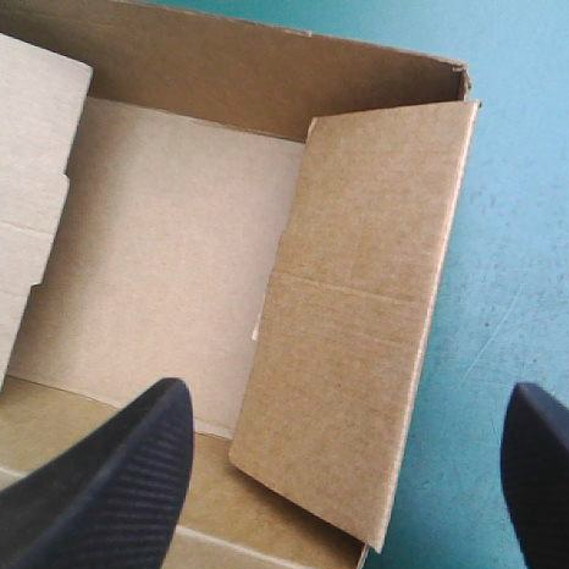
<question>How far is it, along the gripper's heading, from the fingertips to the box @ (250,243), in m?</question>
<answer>It's 0.240 m.</answer>
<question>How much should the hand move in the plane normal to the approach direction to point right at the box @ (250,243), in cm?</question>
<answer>To line the gripper up with the box @ (250,243) in its own frame, it should move 5.6 cm to the left and 4.3 cm down.</answer>
